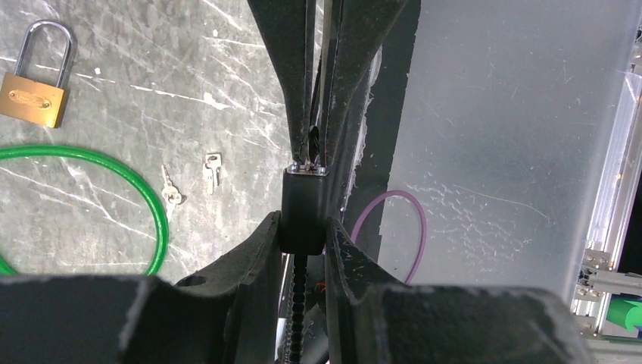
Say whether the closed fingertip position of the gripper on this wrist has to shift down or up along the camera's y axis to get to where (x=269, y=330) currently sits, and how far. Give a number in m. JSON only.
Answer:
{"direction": "down", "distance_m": 0.030}

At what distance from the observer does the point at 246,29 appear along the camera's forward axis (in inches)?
16.08

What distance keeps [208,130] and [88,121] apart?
136 mm

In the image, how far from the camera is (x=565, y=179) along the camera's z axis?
1.752 ft

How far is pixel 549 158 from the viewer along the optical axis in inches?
20.59

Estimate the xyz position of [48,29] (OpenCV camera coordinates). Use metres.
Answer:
(-0.305, -0.174, 0.363)

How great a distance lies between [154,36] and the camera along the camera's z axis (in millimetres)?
387

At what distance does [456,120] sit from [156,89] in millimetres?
408

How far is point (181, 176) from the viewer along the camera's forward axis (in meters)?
0.408

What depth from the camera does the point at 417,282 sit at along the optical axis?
48.9cm

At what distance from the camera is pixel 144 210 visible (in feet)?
1.319

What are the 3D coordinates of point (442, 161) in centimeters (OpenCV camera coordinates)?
(18.0, -3.3, 48.0)

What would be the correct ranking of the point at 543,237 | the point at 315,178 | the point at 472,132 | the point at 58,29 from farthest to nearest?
the point at 543,237 → the point at 472,132 → the point at 58,29 → the point at 315,178

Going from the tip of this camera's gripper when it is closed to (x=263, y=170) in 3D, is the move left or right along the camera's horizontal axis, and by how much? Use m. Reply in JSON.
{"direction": "left", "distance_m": 0.069}

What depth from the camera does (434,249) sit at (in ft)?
1.608

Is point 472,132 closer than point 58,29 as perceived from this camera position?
No

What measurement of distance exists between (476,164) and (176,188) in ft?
1.402

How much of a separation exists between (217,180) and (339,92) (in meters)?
0.346

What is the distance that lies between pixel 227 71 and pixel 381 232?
298 millimetres

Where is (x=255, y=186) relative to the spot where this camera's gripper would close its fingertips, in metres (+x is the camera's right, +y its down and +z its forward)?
(-0.079, -0.014, 0.280)

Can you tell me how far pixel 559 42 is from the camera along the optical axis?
507mm

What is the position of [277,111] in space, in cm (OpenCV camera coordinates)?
(-5.6, -9.5, 42.6)

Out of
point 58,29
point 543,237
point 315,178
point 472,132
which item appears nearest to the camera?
point 315,178

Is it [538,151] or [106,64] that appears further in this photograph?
[538,151]

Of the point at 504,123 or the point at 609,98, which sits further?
the point at 609,98

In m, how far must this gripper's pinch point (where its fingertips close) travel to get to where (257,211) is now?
0.294

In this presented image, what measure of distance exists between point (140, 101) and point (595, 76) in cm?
68.5
